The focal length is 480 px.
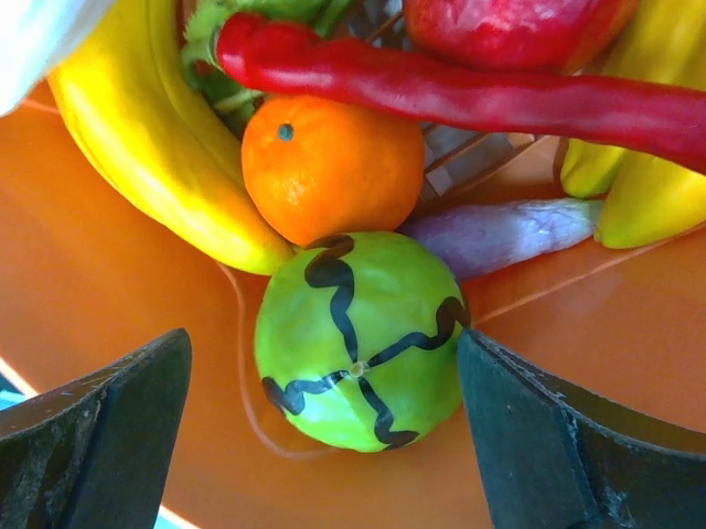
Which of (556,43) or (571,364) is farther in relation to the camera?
(571,364)

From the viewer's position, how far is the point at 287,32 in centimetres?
16.5

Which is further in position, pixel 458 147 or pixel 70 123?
pixel 458 147

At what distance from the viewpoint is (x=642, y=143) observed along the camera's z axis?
0.12 m

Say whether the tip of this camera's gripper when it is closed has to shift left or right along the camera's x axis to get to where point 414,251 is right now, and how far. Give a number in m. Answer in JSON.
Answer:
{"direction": "right", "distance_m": 0.030}

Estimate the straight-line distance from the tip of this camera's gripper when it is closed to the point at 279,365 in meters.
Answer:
0.02

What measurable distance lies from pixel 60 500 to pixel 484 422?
3.70 inches

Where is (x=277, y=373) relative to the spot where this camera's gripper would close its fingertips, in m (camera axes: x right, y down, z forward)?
(-0.016, 0.014, 0.006)

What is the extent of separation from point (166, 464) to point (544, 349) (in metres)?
0.14

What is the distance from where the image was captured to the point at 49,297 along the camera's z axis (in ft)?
0.59

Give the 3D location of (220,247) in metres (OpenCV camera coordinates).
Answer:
(-0.056, -0.007, 0.199)

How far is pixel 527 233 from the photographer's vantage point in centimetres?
20.7

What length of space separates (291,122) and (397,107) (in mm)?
44

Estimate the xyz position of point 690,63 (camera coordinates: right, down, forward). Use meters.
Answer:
(0.102, -0.061, 0.147)

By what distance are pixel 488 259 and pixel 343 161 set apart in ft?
0.27

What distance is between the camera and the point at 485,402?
0.12m

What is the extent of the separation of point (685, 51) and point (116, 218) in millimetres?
226

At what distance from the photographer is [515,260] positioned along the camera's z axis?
0.707 feet

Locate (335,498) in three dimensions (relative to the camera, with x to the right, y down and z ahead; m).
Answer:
(-0.007, 0.089, 0.180)

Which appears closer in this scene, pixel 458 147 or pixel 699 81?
pixel 699 81

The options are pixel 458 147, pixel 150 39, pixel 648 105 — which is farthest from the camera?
pixel 458 147

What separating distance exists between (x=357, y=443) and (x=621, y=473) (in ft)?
0.33

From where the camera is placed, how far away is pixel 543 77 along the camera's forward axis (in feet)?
0.45

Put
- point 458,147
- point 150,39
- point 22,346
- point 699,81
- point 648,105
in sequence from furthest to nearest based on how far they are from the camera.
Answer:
point 458,147 > point 150,39 > point 22,346 > point 699,81 > point 648,105

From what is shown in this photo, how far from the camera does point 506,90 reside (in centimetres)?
13.9

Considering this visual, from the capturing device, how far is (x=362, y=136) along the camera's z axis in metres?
0.17

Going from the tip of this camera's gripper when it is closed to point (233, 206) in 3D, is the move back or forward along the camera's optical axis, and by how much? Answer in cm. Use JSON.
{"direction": "forward", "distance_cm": 4.9}
